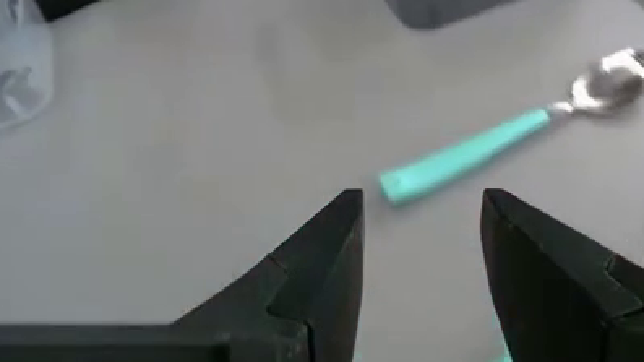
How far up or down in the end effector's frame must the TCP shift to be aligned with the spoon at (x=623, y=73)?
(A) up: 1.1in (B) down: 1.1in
B
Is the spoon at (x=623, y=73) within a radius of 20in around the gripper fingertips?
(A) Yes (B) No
A
